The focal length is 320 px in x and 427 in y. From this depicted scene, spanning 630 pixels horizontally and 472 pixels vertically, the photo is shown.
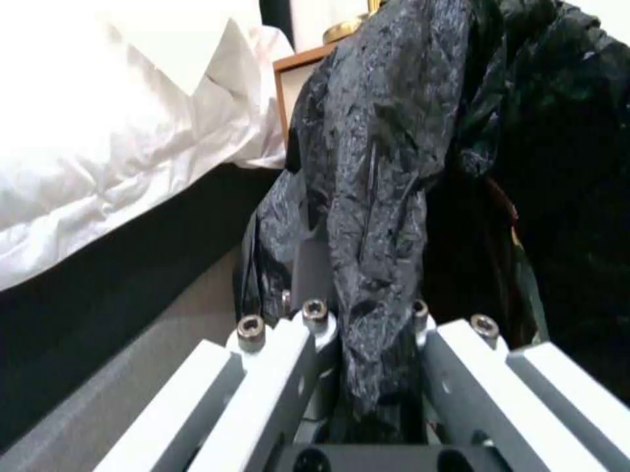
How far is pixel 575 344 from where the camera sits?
196mm

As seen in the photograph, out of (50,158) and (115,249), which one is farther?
(115,249)

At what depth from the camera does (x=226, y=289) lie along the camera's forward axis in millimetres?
636

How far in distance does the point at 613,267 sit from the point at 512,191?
0.219 feet

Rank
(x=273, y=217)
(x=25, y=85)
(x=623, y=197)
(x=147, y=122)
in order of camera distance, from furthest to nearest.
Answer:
(x=147, y=122)
(x=25, y=85)
(x=623, y=197)
(x=273, y=217)

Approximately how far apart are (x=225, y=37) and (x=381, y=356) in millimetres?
415

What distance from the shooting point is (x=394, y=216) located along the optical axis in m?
0.10

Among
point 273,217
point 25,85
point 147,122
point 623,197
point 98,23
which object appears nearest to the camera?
point 273,217

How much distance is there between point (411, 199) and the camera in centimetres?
10.4

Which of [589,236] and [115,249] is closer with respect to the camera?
[589,236]

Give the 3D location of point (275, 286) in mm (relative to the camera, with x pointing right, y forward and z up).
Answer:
(-18, 148, -18)

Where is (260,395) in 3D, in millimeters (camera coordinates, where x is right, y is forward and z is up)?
(-12, 72, -27)

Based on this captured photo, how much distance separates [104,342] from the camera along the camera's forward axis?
0.39 m

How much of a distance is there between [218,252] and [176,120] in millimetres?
220

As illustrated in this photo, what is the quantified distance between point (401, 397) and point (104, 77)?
384 mm

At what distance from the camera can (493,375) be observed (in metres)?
0.07

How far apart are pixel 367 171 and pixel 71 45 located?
0.35 meters

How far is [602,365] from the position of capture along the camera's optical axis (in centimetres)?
18.7

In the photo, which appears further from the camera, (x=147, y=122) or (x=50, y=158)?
(x=147, y=122)

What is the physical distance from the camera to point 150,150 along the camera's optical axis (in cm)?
39.4

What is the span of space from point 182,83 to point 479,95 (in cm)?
32.6

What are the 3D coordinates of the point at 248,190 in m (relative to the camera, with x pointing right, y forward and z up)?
(-0.141, 0.692, 0.072)

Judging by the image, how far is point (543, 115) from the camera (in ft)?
0.56
